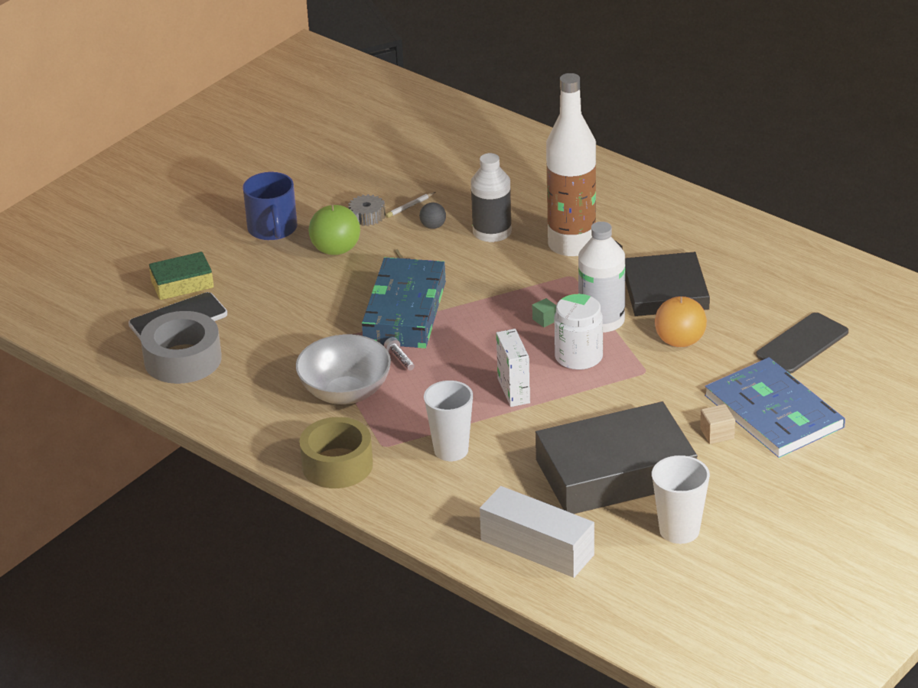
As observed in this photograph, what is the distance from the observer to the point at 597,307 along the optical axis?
3.582m

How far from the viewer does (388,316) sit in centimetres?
367.5

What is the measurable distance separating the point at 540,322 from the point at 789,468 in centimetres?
48.6

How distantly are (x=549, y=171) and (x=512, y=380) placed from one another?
41.1 centimetres

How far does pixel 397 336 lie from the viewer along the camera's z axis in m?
3.671

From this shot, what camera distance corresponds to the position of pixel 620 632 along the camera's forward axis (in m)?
3.178

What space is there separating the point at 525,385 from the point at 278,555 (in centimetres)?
98.0

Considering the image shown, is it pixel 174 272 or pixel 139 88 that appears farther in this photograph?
pixel 139 88

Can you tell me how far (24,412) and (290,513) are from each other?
530mm

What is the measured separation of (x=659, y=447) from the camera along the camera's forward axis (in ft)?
11.114

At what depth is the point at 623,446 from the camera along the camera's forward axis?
11.128 feet

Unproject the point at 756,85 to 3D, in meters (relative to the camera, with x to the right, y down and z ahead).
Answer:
(0.676, -0.588, 5.575)

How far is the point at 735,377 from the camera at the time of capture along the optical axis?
3564 millimetres

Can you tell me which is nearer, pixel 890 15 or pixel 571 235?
pixel 571 235

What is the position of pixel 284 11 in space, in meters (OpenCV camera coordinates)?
(-0.312, -0.595, 4.391)

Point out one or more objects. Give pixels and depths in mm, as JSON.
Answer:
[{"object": "pencil", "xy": [408, 205], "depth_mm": 3973}, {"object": "cup", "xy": [680, 497], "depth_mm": 3246}]

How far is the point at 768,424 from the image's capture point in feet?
11.400

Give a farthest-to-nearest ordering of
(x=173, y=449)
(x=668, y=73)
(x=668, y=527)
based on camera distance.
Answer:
(x=668, y=73)
(x=173, y=449)
(x=668, y=527)
